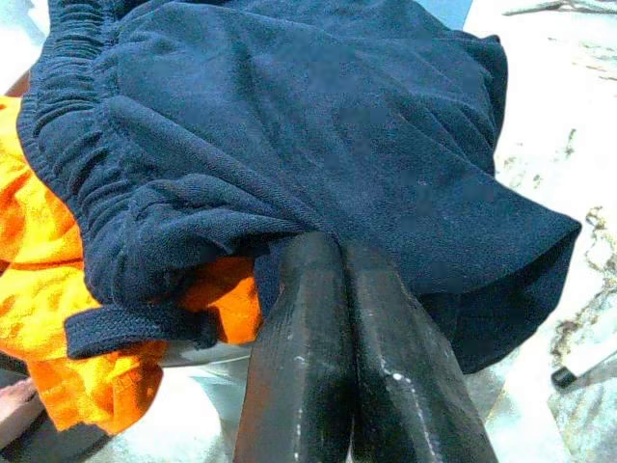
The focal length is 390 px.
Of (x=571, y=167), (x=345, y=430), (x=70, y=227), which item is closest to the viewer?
(x=345, y=430)

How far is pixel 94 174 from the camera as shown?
0.14 metres

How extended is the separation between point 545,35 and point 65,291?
1.33 metres

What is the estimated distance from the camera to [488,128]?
0.15 metres

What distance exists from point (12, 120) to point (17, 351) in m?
0.13

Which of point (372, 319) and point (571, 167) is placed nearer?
point (372, 319)

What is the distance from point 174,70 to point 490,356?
0.15 meters

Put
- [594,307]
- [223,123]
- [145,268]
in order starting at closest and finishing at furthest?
[145,268]
[223,123]
[594,307]

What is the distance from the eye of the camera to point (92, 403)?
14.1 cm

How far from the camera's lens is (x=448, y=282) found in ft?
0.32

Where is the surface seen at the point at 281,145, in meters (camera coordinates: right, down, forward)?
(-0.009, -0.025, 0.114)

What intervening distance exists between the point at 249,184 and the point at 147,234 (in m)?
0.03

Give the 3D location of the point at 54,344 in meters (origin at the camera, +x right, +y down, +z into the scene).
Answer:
(-0.100, 0.044, 0.150)

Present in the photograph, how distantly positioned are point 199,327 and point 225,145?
0.204 ft

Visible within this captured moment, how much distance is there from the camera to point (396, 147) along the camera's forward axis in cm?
11.2

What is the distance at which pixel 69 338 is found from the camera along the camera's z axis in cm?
12.8

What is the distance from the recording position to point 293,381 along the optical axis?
0.165 ft

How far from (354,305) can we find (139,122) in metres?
0.10

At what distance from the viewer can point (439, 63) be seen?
0.564 feet

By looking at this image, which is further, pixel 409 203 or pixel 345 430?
pixel 409 203

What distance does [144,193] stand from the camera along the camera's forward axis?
10.3 cm

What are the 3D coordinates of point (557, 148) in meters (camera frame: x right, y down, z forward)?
(0.566, -0.190, 0.881)

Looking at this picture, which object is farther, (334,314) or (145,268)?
(145,268)
